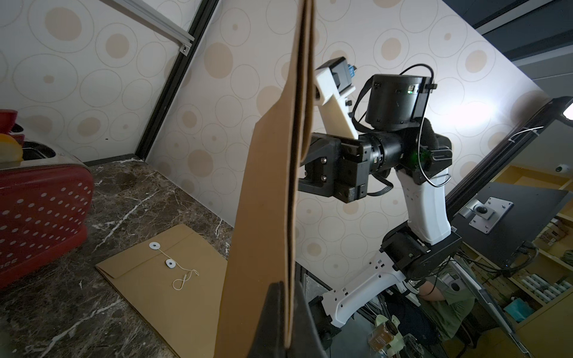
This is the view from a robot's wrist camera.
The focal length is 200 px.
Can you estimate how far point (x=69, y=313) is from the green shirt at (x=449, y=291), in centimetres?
about 110.6cm
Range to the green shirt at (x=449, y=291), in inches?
about 30.4in
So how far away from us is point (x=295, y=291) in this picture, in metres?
about 0.082m
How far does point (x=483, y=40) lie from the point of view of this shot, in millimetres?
about 590mm
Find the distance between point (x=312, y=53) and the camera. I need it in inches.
about 2.4in
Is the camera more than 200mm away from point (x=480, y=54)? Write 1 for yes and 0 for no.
1
